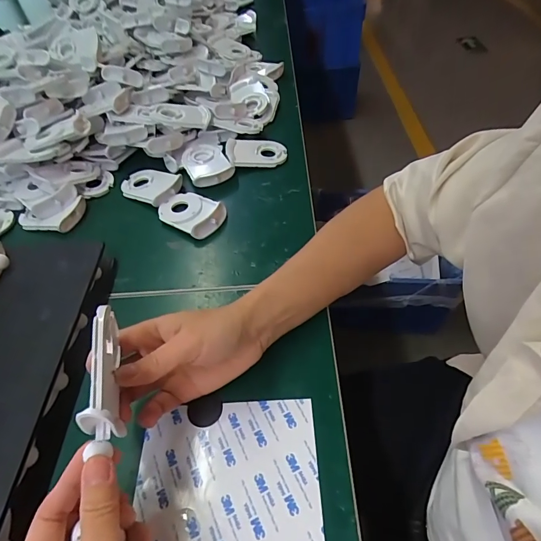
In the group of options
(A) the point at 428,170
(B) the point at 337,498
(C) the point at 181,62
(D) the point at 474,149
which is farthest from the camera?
(C) the point at 181,62

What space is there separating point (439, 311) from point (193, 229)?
961 millimetres

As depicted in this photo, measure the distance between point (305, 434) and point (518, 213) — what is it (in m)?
0.216

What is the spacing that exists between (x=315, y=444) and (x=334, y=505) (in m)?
0.042

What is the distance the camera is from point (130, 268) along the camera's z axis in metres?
0.430

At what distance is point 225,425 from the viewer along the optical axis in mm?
309

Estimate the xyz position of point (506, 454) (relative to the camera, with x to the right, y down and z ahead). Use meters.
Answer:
(0.151, 0.118, 0.243)

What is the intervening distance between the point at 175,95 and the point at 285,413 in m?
0.555

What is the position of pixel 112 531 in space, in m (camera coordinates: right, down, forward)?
(-0.085, 0.140, 0.203)

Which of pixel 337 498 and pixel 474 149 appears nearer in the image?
pixel 337 498

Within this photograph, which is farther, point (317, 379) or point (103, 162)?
point (103, 162)

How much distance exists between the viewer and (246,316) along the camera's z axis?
30.4 cm

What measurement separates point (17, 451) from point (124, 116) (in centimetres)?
44.6

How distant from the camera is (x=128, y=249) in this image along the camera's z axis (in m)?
0.451

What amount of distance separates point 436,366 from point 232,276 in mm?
309

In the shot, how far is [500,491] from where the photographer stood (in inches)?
9.46

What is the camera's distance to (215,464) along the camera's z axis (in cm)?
29.1

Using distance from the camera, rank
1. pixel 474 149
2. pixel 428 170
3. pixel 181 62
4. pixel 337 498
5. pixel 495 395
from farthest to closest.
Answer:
pixel 181 62
pixel 428 170
pixel 474 149
pixel 337 498
pixel 495 395

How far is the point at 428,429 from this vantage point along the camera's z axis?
465 millimetres

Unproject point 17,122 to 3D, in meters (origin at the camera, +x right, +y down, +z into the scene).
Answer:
(-0.346, -0.203, 0.520)

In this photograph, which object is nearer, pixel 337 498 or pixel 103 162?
pixel 337 498

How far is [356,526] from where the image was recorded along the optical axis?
10.19 inches

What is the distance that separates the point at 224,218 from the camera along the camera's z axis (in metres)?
0.470
